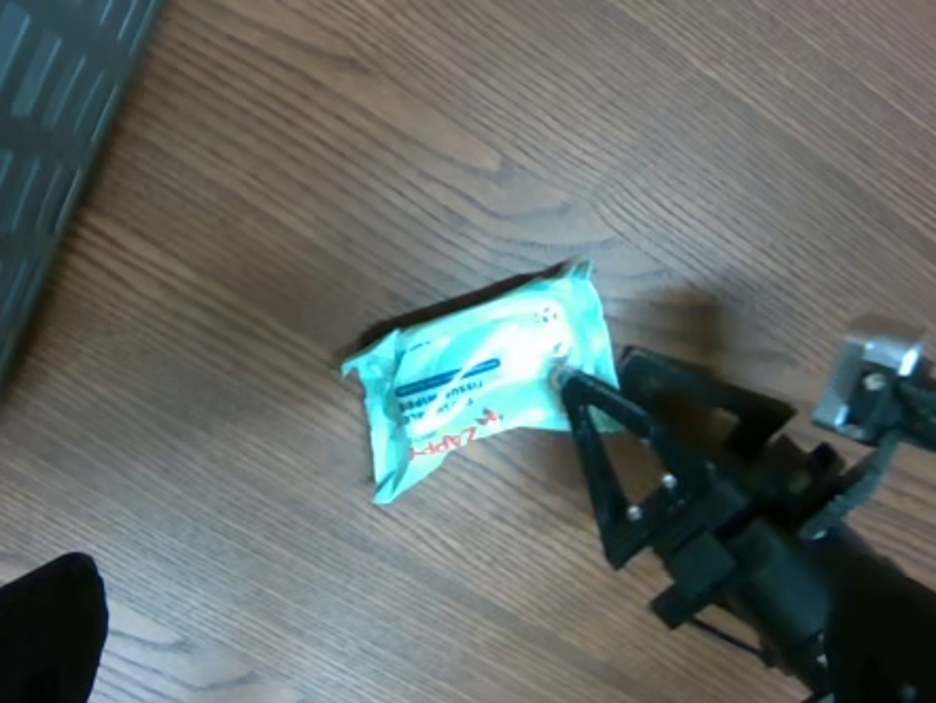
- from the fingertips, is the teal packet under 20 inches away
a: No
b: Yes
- b: Yes
